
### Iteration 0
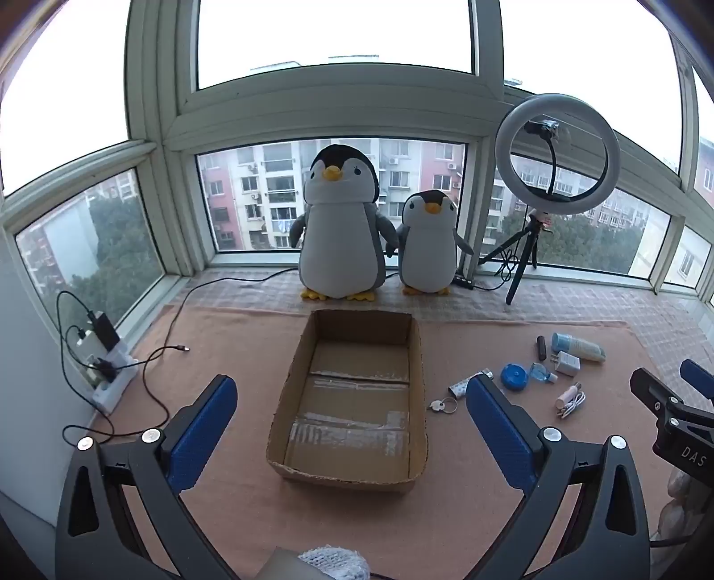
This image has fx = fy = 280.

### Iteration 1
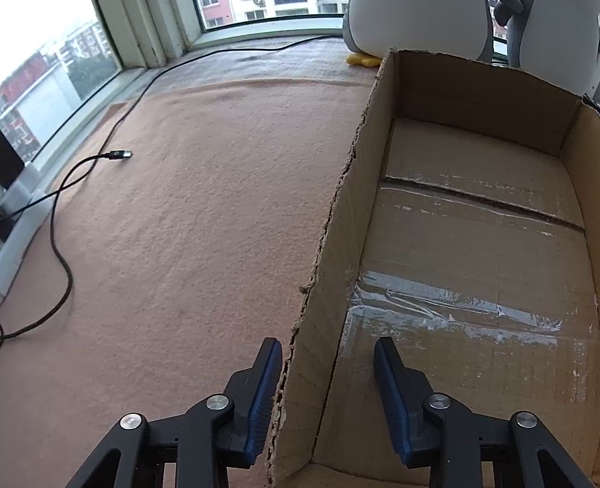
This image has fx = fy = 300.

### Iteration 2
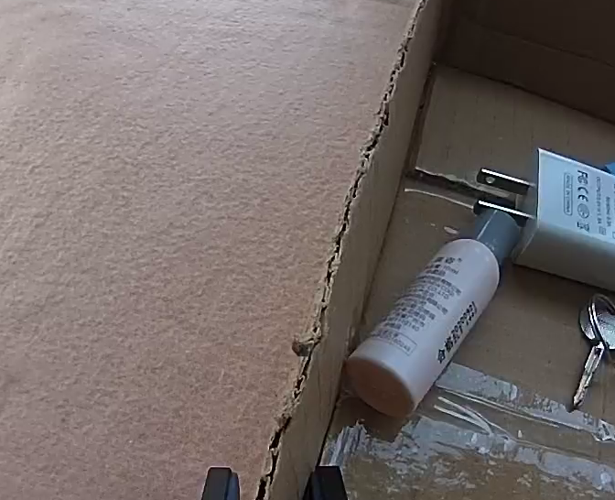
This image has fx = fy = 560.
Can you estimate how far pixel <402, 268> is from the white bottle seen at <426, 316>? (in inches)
Approx. 1.5 inches.
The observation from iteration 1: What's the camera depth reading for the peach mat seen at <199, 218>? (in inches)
Approx. 7.6 inches.
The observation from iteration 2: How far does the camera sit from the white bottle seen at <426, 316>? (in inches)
Approx. 5.3 inches.
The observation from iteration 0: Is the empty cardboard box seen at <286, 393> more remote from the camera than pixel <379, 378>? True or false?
False.
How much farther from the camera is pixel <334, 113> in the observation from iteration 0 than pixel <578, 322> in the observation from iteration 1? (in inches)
12.7 inches.
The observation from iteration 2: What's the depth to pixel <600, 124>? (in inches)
Approx. 9.0 inches.
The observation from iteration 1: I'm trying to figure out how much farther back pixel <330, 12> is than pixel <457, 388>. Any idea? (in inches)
Approx. 10.5 inches.
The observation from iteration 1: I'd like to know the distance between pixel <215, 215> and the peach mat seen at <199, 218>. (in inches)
Approx. 0.5 inches.
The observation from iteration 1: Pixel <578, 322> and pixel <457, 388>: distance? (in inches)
Approx. 3.5 inches.
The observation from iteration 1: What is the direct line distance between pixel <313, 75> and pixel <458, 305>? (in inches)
Approx. 11.1 inches.
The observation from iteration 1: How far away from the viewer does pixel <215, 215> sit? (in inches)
Approx. 7.6 inches.
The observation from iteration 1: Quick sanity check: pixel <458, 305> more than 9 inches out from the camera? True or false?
False.
